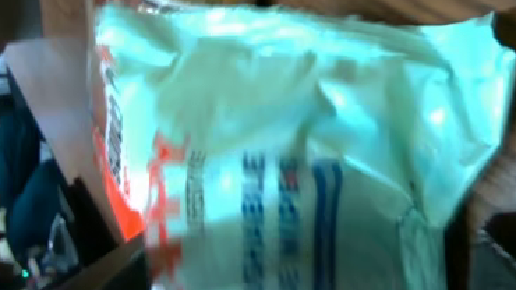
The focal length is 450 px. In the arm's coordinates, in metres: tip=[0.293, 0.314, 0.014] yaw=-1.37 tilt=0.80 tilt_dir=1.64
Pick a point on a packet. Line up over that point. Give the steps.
Packet: pixel (314, 124)
Spot straight below the gripper: (394, 204)
Gap right in the picture ≈ 0.003 m
Gap up in the picture ≈ 0.032 m
Picture right, in the arm's axes = (cos(yaw), sin(yaw)) = (cos(-1.37), sin(-1.37)) = (0.199, -0.980)
Picture up, in the arm's axes = (-sin(yaw), cos(yaw)) = (0.980, 0.199)
Move = gap right × picture right + gap up × picture up = 0.003 × (0.199, -0.980) + 0.032 × (0.980, 0.199) = (0.032, 0.003) m
Target = tip + move = (0.293, 0.314) + (0.032, 0.003) = (0.325, 0.317) m
Length of the move = √(0.032² + 0.003²) = 0.032 m
Already lined up (within 0.02 m)? 0.032 ≥ 0.02, so no
